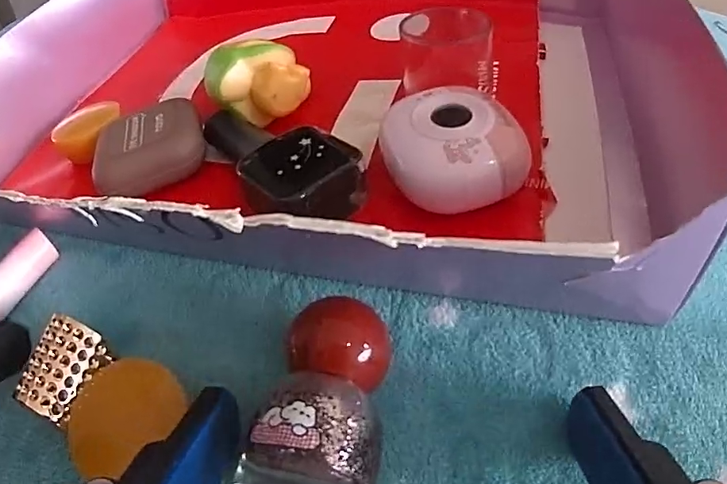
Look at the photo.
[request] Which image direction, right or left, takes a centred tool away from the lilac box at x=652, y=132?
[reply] left
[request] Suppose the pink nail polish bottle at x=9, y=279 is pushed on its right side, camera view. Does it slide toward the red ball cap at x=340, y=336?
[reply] no
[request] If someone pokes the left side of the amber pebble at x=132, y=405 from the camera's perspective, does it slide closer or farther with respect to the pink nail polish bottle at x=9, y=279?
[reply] farther
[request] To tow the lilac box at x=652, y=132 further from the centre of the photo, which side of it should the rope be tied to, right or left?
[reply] right
